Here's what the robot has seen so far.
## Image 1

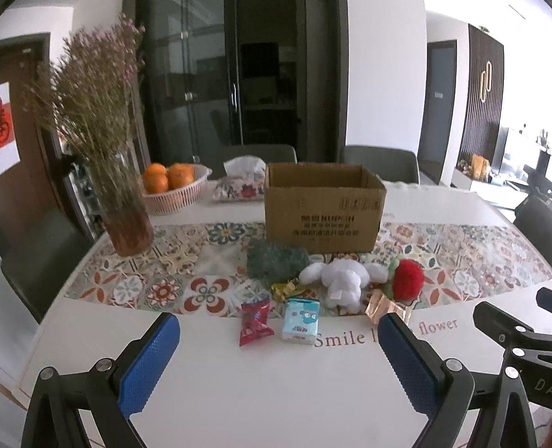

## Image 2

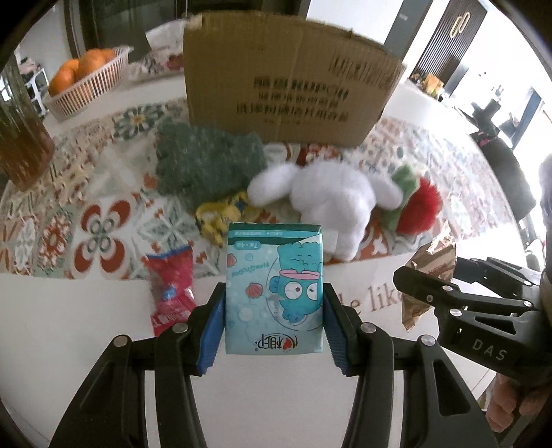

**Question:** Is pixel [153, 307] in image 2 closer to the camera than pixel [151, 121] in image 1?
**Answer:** yep

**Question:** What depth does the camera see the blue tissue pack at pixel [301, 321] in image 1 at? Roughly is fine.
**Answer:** 0.33 meters

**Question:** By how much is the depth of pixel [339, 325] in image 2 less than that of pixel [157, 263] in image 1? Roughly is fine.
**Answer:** 0.41 meters

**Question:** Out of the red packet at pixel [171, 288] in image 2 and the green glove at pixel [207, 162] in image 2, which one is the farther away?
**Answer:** the green glove

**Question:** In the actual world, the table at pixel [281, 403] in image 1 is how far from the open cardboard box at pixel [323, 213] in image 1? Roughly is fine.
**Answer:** 0.33 meters

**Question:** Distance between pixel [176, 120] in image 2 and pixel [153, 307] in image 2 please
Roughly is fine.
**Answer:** 0.25 meters

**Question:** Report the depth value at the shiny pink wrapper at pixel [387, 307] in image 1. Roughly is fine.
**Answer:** 0.33 meters

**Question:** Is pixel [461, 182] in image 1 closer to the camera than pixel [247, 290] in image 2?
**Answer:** nope

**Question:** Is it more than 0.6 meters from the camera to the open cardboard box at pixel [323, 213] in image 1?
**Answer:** nope

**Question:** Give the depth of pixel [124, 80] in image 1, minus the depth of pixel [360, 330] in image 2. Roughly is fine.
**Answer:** 0.28 meters

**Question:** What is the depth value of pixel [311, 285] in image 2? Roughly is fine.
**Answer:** 0.10 meters

